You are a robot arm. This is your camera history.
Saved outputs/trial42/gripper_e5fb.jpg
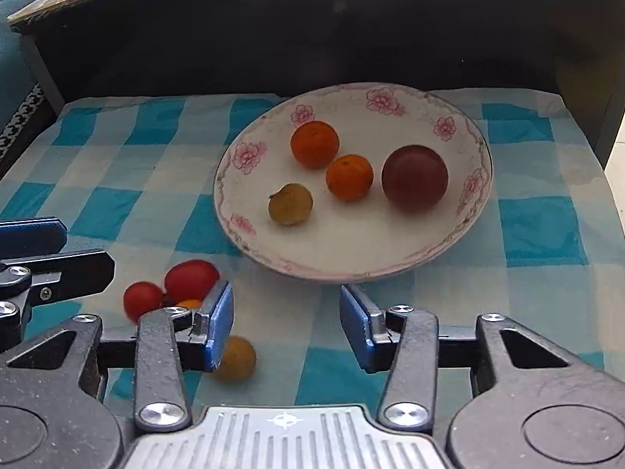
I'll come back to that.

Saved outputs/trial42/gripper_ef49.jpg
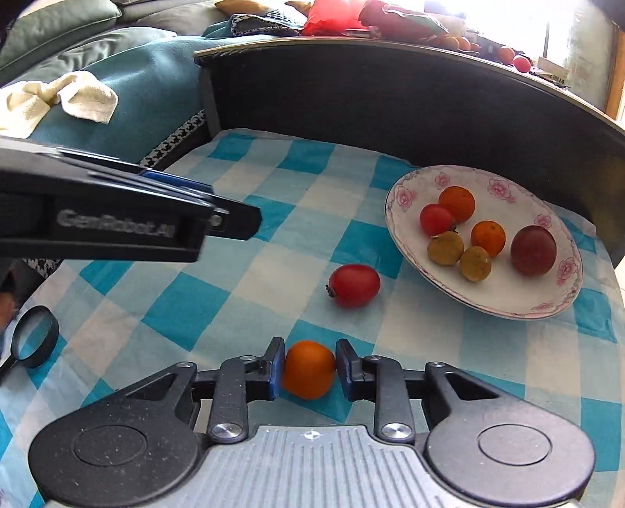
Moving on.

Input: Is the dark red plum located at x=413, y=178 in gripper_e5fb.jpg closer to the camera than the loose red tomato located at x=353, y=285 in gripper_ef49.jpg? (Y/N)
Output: N
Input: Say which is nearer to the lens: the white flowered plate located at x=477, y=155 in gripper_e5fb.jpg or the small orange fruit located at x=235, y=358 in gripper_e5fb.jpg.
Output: The small orange fruit
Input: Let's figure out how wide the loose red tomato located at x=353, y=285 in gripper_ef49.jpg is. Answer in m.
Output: 0.036 metres
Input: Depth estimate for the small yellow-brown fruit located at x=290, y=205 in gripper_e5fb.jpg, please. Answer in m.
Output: 0.262 metres
